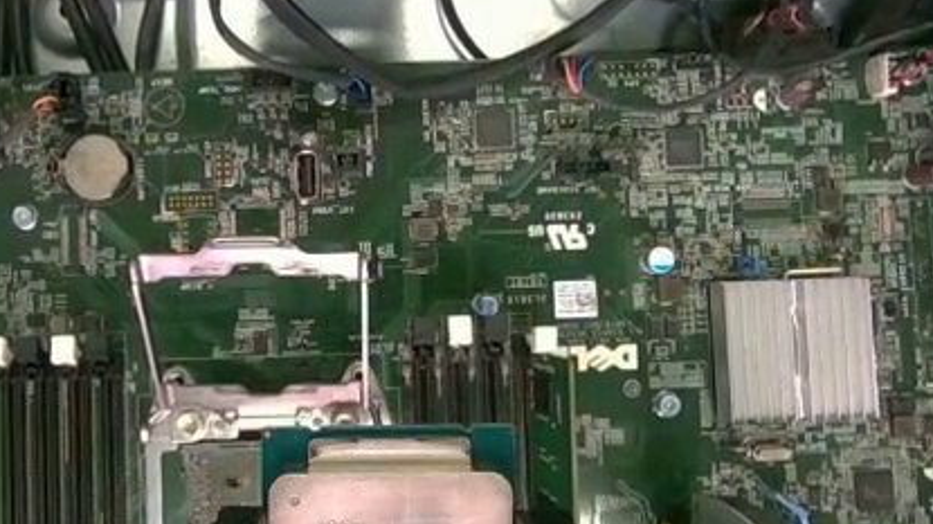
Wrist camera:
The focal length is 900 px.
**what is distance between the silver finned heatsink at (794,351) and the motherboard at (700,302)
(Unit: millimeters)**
Around 29 mm

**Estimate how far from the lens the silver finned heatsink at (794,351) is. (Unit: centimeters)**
Around 26.0 cm

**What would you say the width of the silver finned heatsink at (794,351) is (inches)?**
Around 1.8 in

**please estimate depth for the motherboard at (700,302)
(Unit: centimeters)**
Around 27.1 cm

